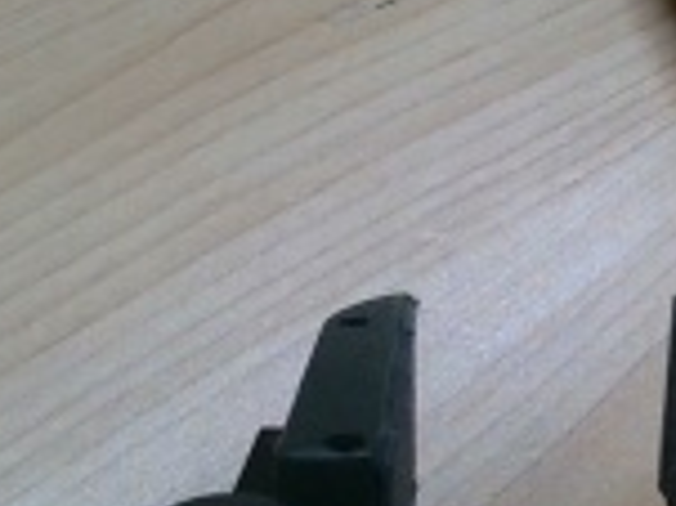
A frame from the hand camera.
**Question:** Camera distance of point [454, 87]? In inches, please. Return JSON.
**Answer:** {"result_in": 7.8}

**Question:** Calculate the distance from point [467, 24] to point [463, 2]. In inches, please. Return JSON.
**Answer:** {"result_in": 0.3}

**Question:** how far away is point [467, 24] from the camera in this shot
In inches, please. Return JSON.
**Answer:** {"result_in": 8.2}

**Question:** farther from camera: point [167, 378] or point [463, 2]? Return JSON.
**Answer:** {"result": "point [463, 2]"}

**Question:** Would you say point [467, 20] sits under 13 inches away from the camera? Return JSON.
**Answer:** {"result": true}

